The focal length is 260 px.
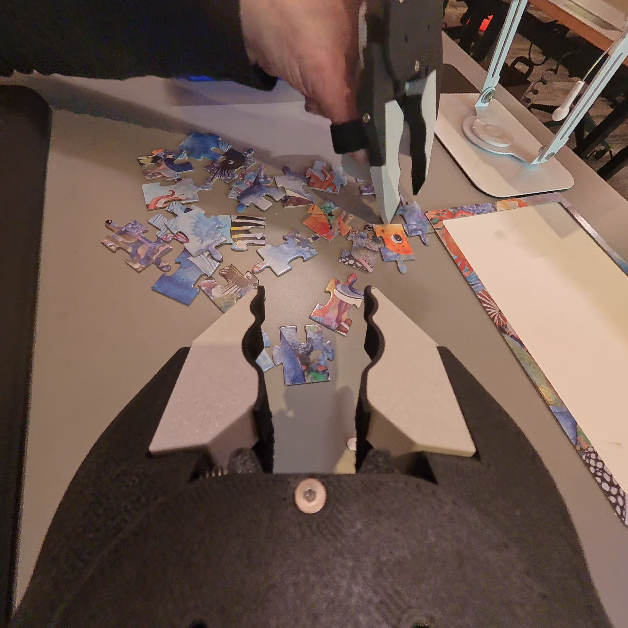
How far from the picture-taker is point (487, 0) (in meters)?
1.664

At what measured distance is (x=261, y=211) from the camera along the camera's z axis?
10.43 inches

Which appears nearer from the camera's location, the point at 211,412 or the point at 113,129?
the point at 211,412

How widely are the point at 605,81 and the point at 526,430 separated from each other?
356 mm

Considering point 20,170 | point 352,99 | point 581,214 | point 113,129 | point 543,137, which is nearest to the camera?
point 352,99

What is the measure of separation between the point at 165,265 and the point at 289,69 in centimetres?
18.5

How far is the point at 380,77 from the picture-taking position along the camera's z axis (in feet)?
0.586

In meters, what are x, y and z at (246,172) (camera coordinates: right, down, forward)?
(-0.073, -0.153, 0.285)

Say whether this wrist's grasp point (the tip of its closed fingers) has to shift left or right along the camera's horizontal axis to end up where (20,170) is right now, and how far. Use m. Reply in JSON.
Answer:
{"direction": "left", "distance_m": 0.252}

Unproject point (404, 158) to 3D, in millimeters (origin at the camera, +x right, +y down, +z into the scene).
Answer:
(116, -198, 336)

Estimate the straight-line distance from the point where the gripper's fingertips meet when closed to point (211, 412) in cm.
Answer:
9.7

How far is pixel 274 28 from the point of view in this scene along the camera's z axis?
0.190 m

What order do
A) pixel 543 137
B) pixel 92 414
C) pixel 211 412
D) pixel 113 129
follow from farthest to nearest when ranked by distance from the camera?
pixel 543 137
pixel 113 129
pixel 92 414
pixel 211 412

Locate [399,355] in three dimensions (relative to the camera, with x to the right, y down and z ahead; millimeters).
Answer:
(29, 14, 88)

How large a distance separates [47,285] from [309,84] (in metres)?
0.254

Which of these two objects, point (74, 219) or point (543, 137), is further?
point (543, 137)

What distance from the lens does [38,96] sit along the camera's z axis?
274mm

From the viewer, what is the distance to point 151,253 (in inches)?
8.87

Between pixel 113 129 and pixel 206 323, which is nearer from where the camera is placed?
pixel 206 323

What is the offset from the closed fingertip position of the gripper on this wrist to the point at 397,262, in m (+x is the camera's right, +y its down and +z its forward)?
(0.082, -0.036, 0.107)

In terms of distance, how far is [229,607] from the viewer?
0.123ft

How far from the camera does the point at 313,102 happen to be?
0.239 metres

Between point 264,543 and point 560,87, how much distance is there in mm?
4035

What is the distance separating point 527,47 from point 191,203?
144.69 inches

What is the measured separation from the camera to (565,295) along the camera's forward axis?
271 millimetres

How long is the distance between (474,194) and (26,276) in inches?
17.60

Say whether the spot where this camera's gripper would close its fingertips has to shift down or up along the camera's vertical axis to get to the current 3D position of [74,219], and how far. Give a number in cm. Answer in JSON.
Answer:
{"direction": "up", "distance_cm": 6.7}
